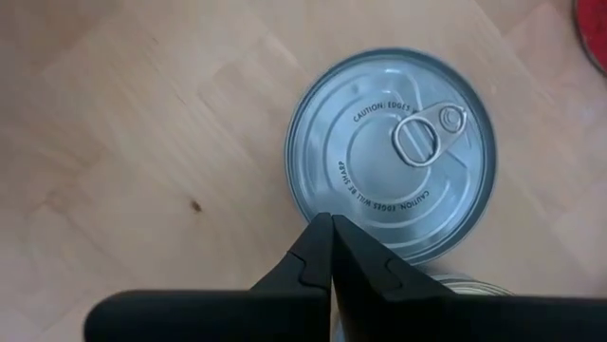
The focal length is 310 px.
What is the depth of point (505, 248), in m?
0.17
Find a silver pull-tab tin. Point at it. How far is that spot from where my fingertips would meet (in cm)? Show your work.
Where the fingertips would meet: pixel (335, 223), depth ≈ 10.9 cm
Silver pull-tab tin: pixel (391, 151), depth ≈ 14.8 cm
Ahead = object depth - fingertip depth = 14.8 - 10.9 = 3.9 cm
Right of the fingertips ≈ 3.1 cm
Down from the fingertips ≈ -2.8 cm
Straight-line distance = √(ahead² + right² + down²) = √(3.9² + 3.1² + (-2.8)²) = 5.7 cm
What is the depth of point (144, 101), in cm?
14.2
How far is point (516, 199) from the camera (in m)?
0.17
